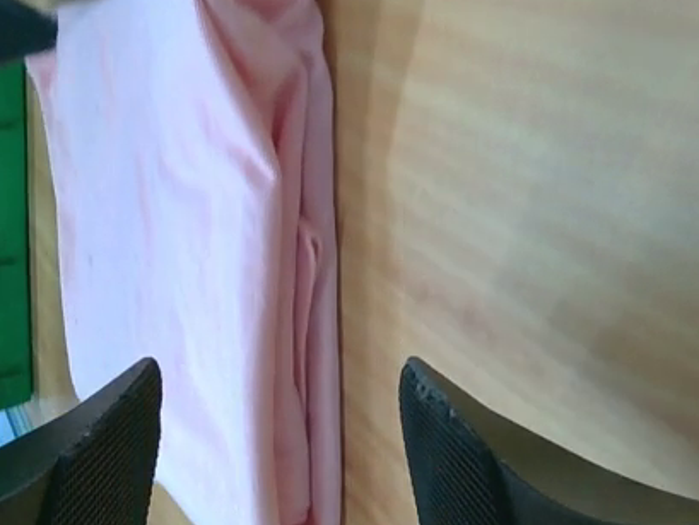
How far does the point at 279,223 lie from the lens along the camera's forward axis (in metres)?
0.196

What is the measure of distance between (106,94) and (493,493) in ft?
0.824

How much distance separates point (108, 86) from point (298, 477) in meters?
0.181

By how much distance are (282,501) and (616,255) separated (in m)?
0.135

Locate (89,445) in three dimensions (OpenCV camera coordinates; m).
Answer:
(-0.037, 0.026, 0.091)

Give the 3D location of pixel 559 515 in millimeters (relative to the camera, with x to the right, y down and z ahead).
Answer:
(21, 25, 67)

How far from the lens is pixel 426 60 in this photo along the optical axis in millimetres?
173

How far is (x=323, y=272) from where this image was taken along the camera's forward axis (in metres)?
0.210

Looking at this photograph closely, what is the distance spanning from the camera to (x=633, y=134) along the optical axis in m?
0.134

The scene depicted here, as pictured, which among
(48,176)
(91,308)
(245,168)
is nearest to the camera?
(245,168)

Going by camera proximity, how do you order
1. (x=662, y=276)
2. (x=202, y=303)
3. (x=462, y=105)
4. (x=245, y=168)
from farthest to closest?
(x=202, y=303) → (x=245, y=168) → (x=462, y=105) → (x=662, y=276)

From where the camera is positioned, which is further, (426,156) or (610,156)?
(426,156)

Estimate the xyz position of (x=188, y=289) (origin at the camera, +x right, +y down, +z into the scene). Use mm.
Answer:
(-59, 10, 237)

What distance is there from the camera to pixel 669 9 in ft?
0.414

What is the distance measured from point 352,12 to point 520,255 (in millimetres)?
86

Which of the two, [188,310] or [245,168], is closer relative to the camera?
[245,168]

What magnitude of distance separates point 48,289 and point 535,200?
0.476 meters

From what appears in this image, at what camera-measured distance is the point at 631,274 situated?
13.8 centimetres

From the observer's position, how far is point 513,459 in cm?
9.1

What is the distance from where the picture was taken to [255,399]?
20.5 cm

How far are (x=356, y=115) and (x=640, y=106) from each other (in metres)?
0.085

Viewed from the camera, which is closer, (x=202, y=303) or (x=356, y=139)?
(x=356, y=139)

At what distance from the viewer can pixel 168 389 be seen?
265 mm
